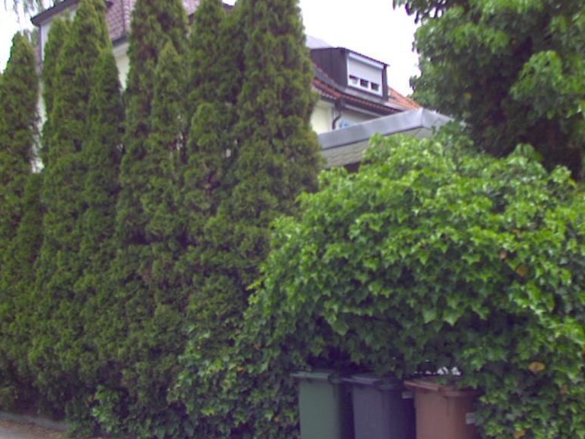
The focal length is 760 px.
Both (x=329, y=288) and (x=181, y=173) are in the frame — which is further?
(x=181, y=173)

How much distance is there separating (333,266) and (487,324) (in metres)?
1.10

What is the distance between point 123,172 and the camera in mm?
7986

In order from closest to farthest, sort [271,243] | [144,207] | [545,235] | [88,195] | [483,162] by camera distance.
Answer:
[545,235], [483,162], [271,243], [144,207], [88,195]

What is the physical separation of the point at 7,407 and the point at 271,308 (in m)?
4.82

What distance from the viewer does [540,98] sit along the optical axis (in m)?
5.45

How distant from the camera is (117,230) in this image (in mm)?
7380

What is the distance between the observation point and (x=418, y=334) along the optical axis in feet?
17.1

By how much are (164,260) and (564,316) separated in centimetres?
365

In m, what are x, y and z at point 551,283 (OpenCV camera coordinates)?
(1.60, 0.39, 4.77)

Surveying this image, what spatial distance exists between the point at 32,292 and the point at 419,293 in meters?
5.15

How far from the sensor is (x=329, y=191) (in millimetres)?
5591

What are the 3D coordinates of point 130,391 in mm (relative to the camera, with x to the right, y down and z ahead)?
(-1624, 1672, 7457)

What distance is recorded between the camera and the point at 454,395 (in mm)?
5036

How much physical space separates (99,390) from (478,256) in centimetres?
443

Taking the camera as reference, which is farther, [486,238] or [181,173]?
[181,173]

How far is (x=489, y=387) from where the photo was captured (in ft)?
16.6

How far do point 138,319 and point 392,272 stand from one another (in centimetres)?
309

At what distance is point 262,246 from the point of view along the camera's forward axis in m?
6.48

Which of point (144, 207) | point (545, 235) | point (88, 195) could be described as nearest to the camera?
point (545, 235)

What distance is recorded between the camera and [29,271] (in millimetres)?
8602

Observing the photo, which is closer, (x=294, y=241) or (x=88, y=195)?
(x=294, y=241)

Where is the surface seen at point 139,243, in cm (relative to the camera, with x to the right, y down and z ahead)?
(-151, 23, 743)
